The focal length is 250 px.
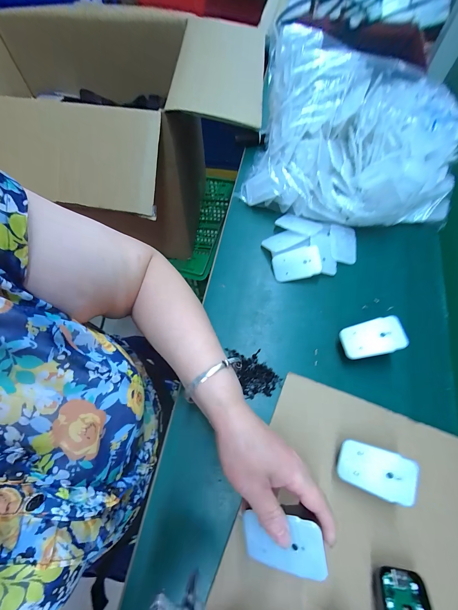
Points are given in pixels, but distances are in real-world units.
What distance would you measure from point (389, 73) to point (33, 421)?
0.66 metres

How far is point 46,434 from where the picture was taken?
154 mm

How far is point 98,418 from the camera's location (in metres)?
0.19

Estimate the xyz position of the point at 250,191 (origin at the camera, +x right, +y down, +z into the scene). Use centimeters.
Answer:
(3.6, -18.7, 46.1)

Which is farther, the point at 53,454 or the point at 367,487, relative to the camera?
the point at 367,487

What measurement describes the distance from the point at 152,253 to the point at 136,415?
0.17 m

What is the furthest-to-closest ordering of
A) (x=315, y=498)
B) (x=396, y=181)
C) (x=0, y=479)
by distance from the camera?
(x=396, y=181)
(x=315, y=498)
(x=0, y=479)

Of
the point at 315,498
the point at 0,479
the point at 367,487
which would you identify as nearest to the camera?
the point at 0,479

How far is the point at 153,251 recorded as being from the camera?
29.2cm

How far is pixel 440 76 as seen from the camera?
0.51 metres

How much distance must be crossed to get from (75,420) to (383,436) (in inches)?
12.44

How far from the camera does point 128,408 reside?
21.7 cm

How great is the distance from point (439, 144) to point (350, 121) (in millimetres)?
141

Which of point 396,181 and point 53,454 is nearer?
point 53,454

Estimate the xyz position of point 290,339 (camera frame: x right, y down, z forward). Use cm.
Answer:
(8.8, 5.3, 35.2)

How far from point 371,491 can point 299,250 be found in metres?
0.32

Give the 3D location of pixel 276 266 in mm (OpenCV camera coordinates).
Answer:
(74, -53, 402)

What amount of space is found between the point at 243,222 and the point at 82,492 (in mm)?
420

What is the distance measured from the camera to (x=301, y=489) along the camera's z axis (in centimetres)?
18.9

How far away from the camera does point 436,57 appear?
1.605 feet

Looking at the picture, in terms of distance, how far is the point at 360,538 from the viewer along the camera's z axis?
236 mm

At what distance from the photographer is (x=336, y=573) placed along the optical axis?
22.4cm

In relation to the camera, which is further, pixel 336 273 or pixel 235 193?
pixel 235 193
